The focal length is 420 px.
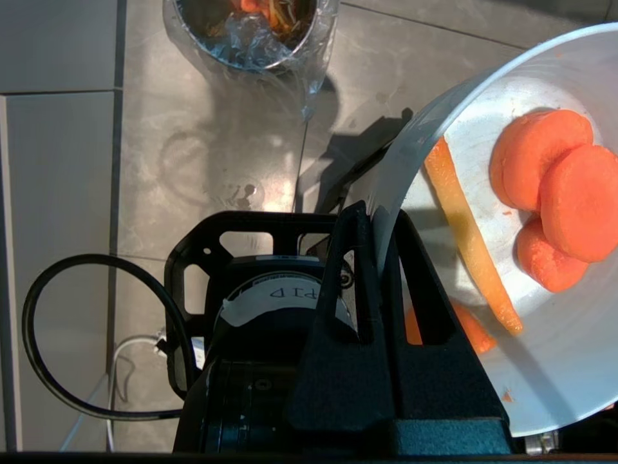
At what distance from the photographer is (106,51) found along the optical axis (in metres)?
0.667

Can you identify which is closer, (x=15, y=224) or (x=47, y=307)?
(x=15, y=224)

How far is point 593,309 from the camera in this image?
198 mm

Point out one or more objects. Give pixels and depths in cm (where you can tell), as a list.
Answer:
- thin yellow stick (468,238)
- trash bin (252,31): 55.6 cm

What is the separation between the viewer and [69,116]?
58.9 centimetres

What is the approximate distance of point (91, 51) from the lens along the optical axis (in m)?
0.618

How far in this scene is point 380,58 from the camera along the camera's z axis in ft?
2.688

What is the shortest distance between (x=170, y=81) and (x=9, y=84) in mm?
379

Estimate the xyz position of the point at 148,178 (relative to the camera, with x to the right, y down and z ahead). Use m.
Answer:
(-0.328, -0.107, 0.864)

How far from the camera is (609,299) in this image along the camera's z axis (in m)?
0.195

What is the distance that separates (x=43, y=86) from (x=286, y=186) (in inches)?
18.60

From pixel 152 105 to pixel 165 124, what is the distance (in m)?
0.041

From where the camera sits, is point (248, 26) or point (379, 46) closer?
point (248, 26)

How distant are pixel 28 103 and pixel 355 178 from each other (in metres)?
0.562

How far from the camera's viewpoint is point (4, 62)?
1.429 ft

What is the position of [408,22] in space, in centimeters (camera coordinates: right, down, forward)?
(18.9, -40.3, 79.9)

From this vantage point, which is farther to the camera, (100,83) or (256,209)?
(256,209)

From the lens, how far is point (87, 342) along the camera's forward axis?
2.629 ft
